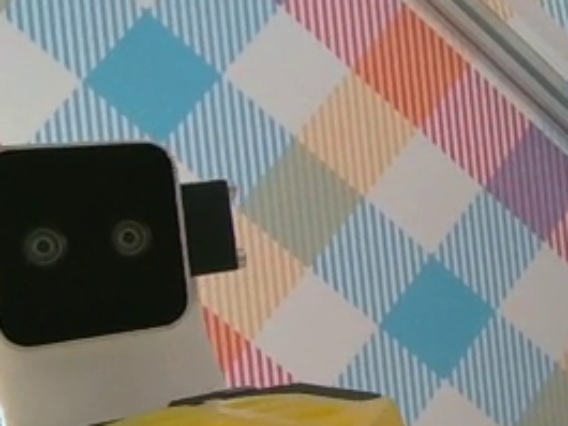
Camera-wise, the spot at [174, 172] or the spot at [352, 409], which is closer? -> spot at [352, 409]
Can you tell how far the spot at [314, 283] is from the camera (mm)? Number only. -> 787
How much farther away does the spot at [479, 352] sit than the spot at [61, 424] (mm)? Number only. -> 635
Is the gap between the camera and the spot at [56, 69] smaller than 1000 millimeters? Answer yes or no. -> Yes.
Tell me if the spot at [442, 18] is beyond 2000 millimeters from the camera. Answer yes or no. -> No.
